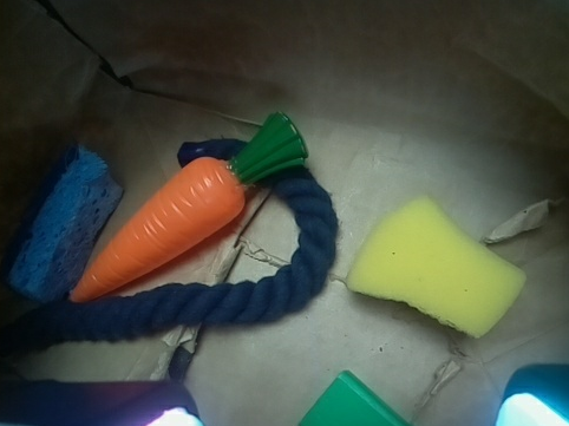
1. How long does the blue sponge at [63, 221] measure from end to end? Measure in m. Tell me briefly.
0.069 m or so.
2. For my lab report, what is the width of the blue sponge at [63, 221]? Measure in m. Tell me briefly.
Maybe 0.030 m.
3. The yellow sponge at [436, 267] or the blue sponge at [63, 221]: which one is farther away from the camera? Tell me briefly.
The blue sponge is the more distant one.
